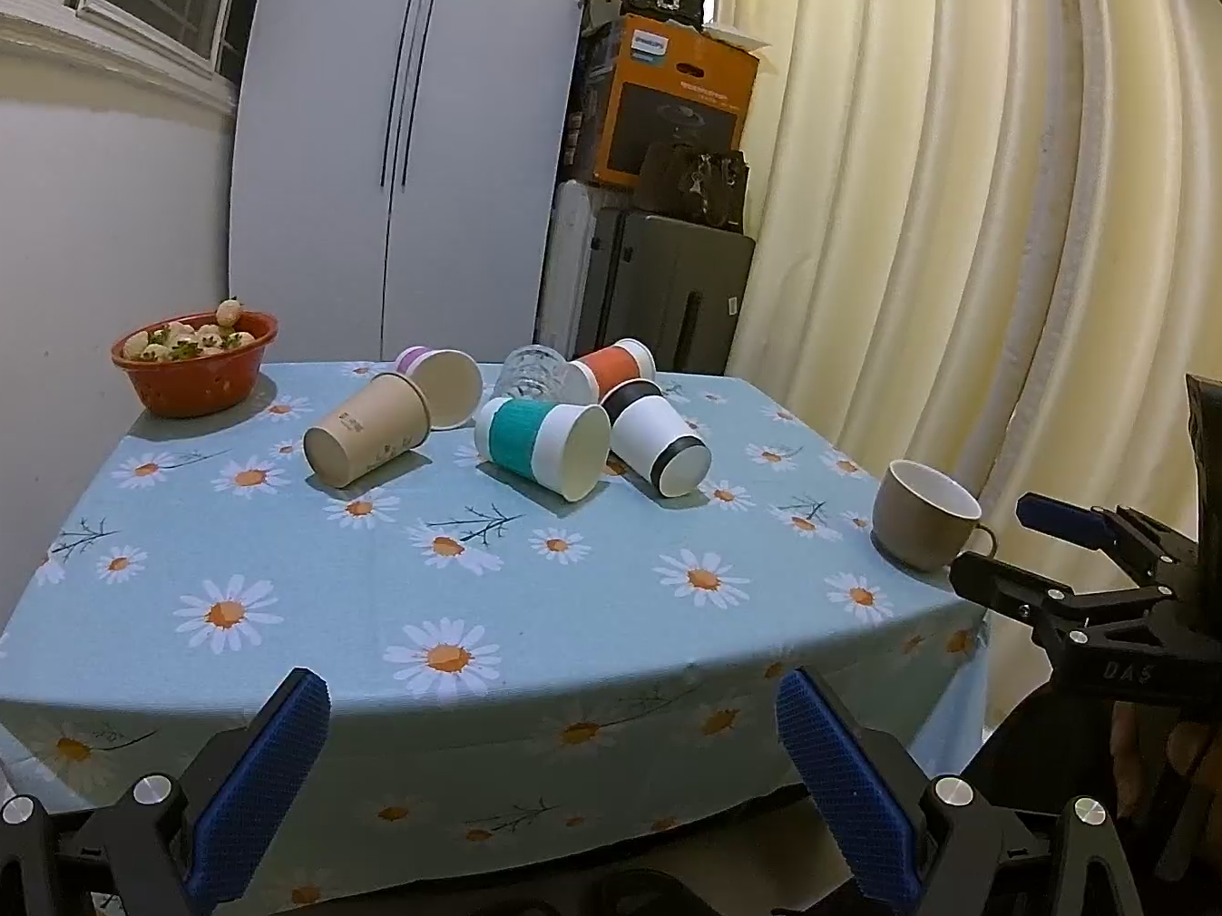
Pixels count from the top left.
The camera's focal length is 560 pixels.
Input: Project the centers of the teal-banded cup at 555,445 and the beige mug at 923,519 onto the image's horizontal axis. Which end of the resulting interval, right or left, comes from the beige mug?
Output: right
Input: If you trim the photo inward from its left edge, which gets cut off first, the brown paper cup at 384,420 or the beige mug?
Output: the brown paper cup
Input: To keep the brown paper cup at 384,420 in the shot while discarding one half, left or right, which half goes?
Output: right
